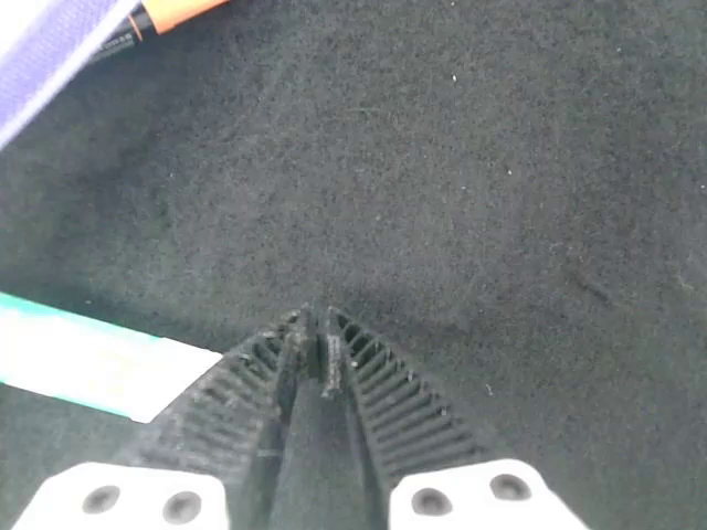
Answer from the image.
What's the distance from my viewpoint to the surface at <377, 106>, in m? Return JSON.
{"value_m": 0.147}

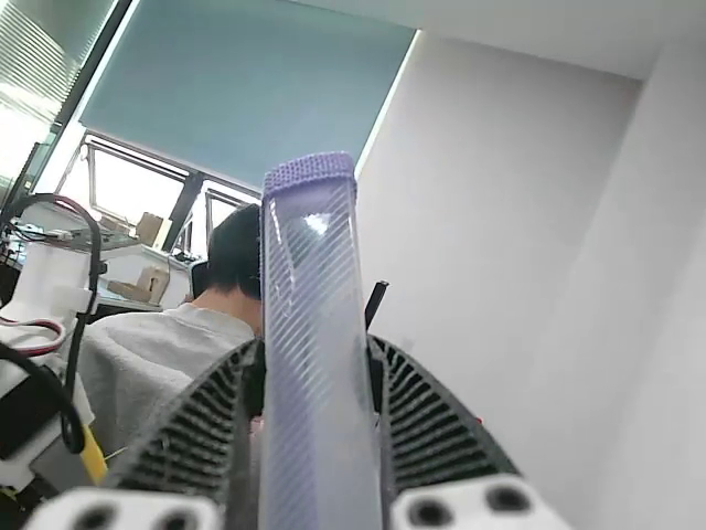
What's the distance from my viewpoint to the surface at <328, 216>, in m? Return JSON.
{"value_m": 0.141}

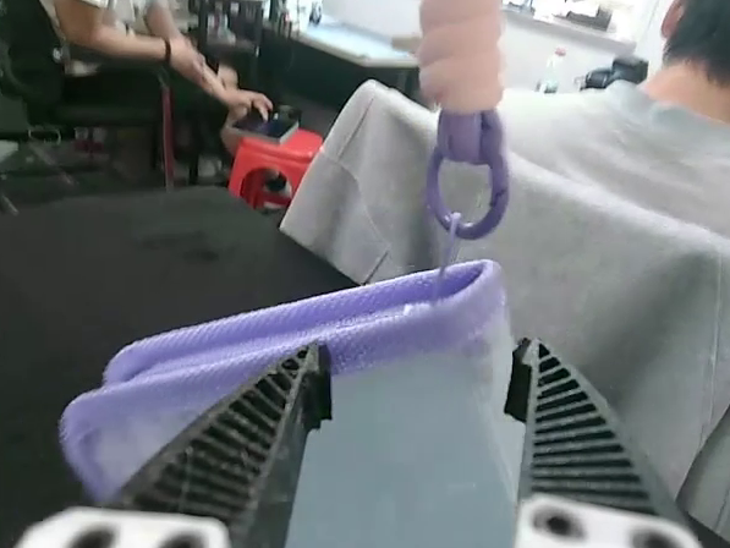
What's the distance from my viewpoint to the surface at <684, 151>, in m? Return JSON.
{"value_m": 0.488}

